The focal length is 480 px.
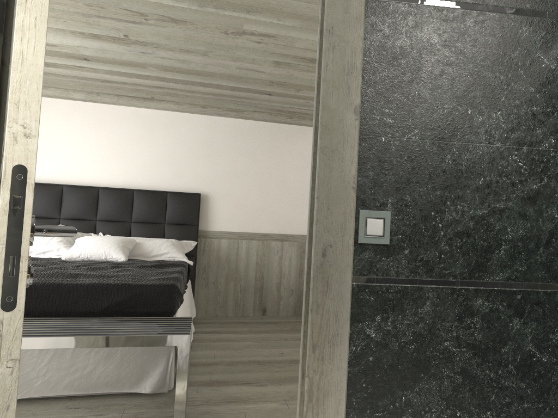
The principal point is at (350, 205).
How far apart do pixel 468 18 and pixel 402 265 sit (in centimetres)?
104

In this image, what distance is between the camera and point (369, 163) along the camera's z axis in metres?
1.86

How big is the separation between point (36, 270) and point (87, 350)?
1.00 meters

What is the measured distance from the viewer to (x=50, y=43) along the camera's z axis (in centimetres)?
429

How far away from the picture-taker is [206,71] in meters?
4.86

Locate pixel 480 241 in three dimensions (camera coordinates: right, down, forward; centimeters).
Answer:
(52, 15, 190)

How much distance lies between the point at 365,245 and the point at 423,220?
253 millimetres

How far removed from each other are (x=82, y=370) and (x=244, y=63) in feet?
9.61

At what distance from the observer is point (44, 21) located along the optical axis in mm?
906

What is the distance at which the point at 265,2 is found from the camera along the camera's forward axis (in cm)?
329

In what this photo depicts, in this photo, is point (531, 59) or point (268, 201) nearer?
point (531, 59)

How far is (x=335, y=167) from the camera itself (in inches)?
72.1

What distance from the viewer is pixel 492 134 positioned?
1930mm

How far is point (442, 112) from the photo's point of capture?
1909 mm

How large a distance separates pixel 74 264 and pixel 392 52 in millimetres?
4021

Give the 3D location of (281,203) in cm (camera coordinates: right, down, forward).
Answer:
(-97, -3, 667)

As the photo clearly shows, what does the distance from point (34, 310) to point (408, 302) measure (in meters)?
2.77

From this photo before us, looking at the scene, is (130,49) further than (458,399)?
Yes

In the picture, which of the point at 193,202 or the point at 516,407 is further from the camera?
the point at 193,202

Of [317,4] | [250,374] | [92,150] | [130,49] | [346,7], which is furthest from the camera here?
[92,150]

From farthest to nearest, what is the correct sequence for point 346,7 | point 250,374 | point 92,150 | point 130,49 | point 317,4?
point 92,150
point 130,49
point 250,374
point 317,4
point 346,7

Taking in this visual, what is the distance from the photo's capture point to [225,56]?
4402 mm

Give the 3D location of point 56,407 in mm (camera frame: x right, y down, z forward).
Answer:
(-1912, 1320, 3099)
